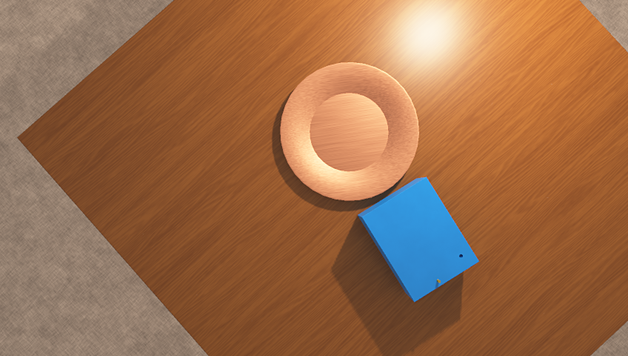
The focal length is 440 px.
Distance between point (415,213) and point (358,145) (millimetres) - 171 mm
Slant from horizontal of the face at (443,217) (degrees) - 0°
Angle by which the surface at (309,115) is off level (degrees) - 16°
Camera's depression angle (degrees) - 88°
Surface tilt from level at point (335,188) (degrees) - 14°
